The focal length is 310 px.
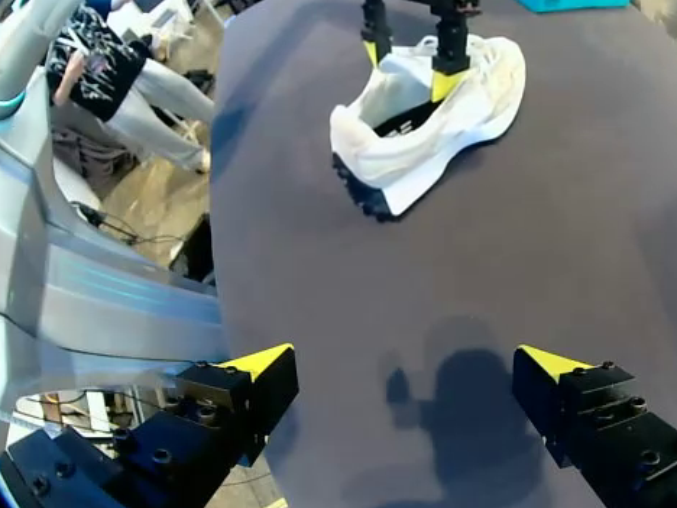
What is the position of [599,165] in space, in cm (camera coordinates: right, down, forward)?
(29.7, -10.3, 24.5)

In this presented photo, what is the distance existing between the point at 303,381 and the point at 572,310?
0.967ft

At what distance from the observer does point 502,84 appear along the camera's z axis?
10.26 inches

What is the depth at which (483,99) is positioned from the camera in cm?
25.3

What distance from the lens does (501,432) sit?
228 mm

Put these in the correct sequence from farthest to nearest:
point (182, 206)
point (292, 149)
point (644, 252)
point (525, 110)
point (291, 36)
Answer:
1. point (182, 206)
2. point (291, 36)
3. point (292, 149)
4. point (525, 110)
5. point (644, 252)

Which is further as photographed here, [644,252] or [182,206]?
[182,206]

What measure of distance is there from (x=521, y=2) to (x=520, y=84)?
0.315 meters

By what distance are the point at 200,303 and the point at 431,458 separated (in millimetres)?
655

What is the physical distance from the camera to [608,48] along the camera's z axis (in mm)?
263

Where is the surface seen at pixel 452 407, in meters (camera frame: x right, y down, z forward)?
(0.102, 0.152, 0.254)

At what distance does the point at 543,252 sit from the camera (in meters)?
0.255

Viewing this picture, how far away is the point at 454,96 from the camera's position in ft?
0.814

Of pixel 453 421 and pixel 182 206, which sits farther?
pixel 182 206

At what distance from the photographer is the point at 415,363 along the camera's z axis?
27.9 centimetres

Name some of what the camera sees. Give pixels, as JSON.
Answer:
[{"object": "shoe", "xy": [423, 117]}]

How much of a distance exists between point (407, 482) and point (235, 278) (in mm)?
320

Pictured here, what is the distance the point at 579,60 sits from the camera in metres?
0.282
